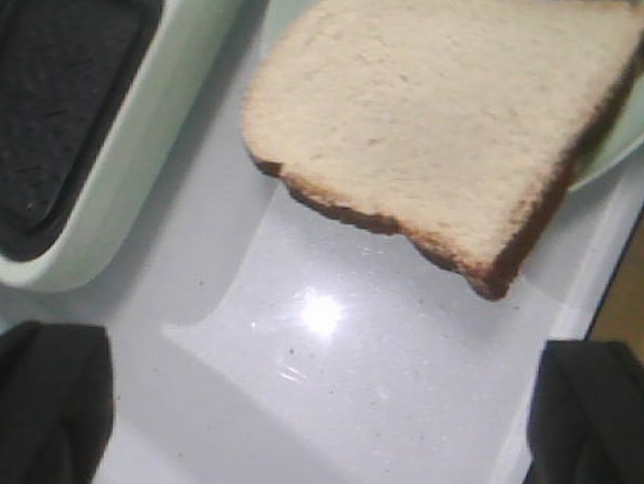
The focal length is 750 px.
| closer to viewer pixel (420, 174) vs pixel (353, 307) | pixel (420, 174) |
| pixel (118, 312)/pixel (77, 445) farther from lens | pixel (118, 312) |
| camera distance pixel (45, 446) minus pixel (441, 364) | -20 centimetres |
